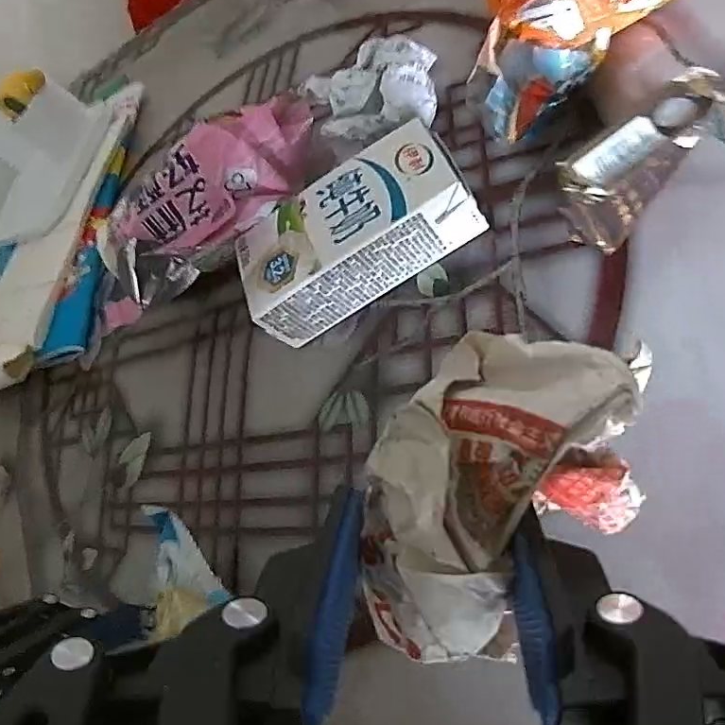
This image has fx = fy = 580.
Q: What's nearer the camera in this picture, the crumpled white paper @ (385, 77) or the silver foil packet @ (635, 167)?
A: The silver foil packet.
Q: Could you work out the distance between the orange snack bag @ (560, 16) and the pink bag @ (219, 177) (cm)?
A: 16.9 centimetres.
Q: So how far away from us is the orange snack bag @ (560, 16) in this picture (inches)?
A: 8.4 inches.
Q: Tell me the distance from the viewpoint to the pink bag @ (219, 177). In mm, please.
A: 250 millimetres.
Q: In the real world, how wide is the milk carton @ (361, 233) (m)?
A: 0.064 metres.
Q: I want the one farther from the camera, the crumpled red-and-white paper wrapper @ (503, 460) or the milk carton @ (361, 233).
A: The milk carton.
